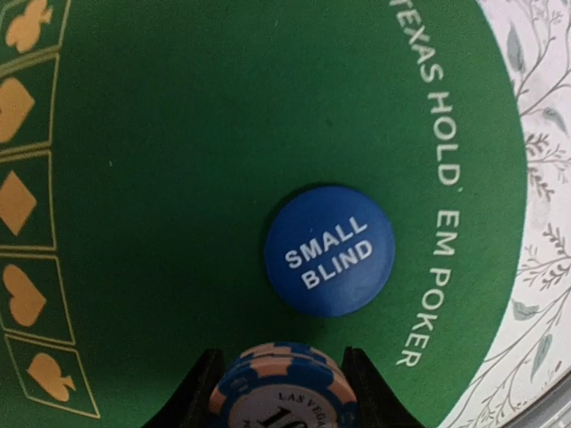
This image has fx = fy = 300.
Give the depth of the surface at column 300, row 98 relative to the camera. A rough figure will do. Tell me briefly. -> The surface at column 300, row 98 sits about 11 cm away.
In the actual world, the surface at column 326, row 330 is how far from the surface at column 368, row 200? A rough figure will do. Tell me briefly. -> Straight line: 5 cm.
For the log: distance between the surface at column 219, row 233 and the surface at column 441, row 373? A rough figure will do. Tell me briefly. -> 12 cm
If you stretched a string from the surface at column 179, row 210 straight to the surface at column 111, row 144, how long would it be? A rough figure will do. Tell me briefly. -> Straight line: 4 cm.
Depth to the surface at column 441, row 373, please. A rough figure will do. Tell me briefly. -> Roughly 12 cm from the viewpoint.
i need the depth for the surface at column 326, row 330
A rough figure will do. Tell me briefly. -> The surface at column 326, row 330 sits about 11 cm away.
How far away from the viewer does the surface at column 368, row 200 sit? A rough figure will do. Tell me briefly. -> I'd say 11 cm.
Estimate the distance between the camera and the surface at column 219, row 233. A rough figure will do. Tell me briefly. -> It's roughly 11 cm from the lens.
